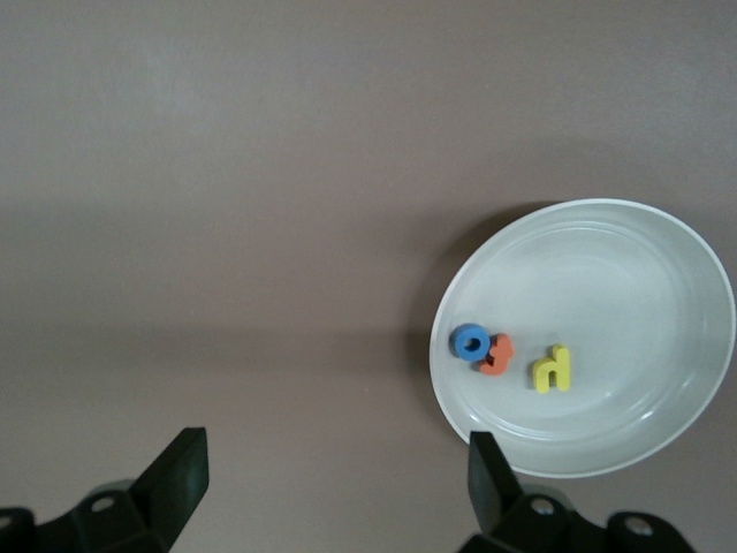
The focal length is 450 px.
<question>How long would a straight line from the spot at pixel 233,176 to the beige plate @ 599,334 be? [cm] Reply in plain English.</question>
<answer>Around 27.1 centimeters.</answer>
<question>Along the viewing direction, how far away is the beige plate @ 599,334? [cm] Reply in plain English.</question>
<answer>I'd say 30.9 centimeters.</answer>
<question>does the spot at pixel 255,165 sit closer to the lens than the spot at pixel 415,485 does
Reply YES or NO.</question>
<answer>YES</answer>
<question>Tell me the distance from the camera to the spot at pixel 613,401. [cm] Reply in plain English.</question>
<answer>It's roughly 32.2 centimeters from the lens.</answer>
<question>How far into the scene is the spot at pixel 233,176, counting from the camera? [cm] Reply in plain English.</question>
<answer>The depth is 28.9 centimeters.</answer>
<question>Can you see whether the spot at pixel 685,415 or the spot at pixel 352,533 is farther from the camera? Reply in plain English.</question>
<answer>My answer is the spot at pixel 352,533.</answer>
